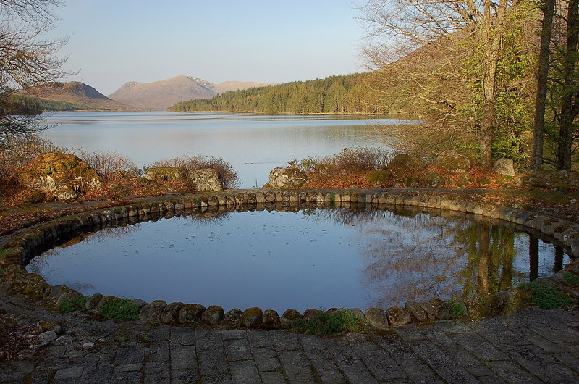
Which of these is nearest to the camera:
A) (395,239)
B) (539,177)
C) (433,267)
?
(433,267)

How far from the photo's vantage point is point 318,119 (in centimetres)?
7200

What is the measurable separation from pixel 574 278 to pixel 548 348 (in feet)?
6.93

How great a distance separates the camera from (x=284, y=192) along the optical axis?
43.7 ft

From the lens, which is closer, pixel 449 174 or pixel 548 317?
pixel 548 317

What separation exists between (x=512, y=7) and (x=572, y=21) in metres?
1.92

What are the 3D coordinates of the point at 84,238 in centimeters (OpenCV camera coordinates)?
(-454, 102, 976)

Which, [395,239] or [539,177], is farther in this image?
[539,177]

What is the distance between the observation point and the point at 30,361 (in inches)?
162

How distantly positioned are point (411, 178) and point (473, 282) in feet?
26.0

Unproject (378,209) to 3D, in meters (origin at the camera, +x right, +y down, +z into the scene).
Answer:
(2.47, 0.49, 12.17)

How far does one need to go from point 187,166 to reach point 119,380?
517 inches

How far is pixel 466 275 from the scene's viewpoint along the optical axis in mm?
6984

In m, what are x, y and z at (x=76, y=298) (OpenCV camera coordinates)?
(-2.63, 1.32, 5.44)

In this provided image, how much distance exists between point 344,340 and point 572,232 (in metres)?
6.01

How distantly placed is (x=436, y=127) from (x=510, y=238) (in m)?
7.82

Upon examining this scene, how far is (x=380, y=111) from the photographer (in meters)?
15.9

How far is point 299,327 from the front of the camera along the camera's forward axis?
4.81 m

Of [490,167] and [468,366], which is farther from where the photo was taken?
[490,167]

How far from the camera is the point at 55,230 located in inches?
374

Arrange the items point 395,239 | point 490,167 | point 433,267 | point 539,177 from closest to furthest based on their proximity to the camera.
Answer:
point 433,267, point 395,239, point 539,177, point 490,167

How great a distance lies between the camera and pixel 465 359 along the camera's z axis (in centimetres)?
412

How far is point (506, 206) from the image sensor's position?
1072 cm
